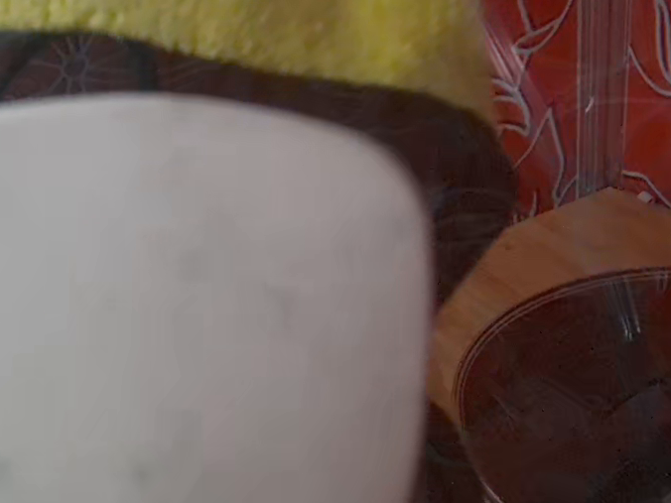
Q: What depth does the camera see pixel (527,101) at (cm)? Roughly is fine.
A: 93
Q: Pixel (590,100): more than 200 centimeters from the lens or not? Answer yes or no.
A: No.
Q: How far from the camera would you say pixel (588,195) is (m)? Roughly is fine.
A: 0.98
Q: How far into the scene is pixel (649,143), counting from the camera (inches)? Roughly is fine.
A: 36
